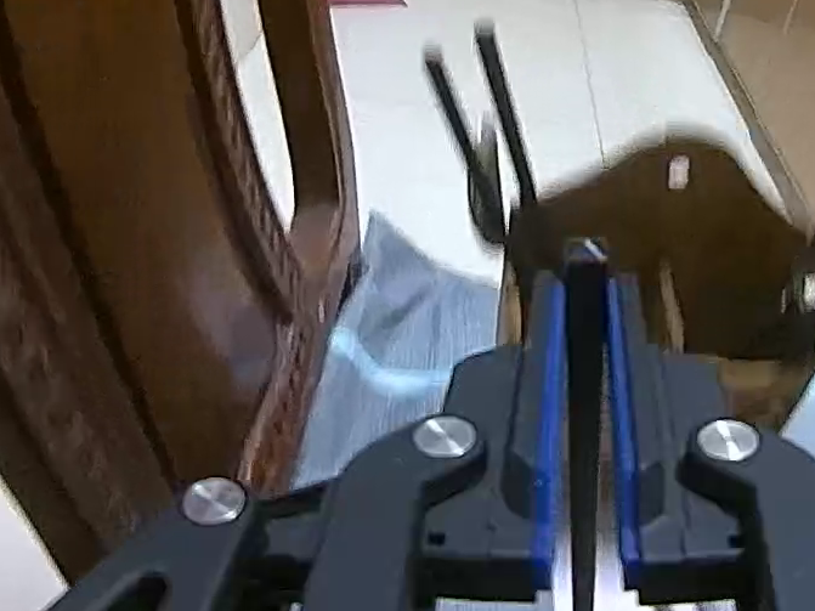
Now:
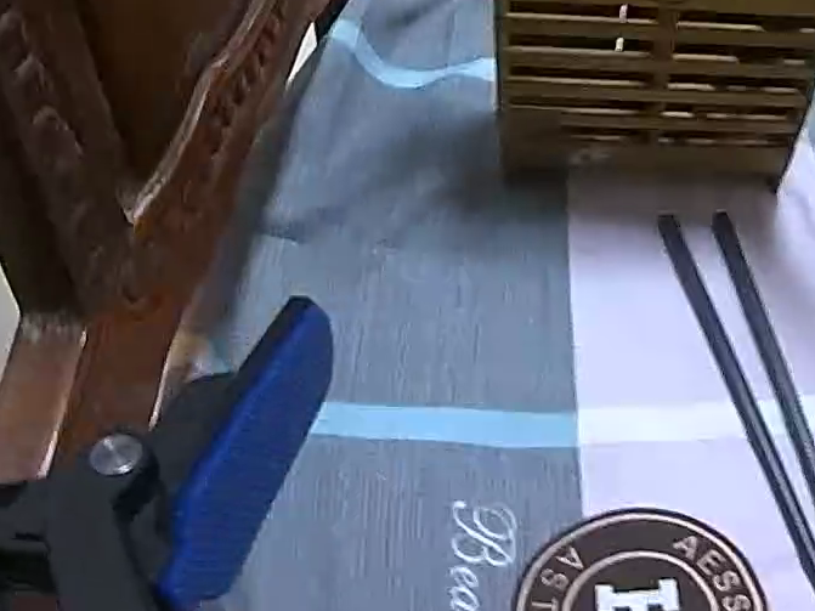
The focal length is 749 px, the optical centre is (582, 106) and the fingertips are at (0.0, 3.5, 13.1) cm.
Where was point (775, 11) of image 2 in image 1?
[750, 397]
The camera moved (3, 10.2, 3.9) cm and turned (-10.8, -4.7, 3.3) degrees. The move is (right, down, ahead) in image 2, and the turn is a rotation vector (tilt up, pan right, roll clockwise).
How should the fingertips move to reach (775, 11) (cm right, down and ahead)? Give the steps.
Match in image 1: (750, 397)
Lens distortion: too large to triangulate
Depth ~ 28.6 cm
Right of the camera ~ 7.6 cm
Down from the camera ~ -3.7 cm
Offset = (right, down, depth) - fingertips = (7.6, -3.7, 28.6) - (0.0, 3.5, 13.1) = (7.6, -7.2, 15.5) cm
Would closing now pinch that exact spot? no
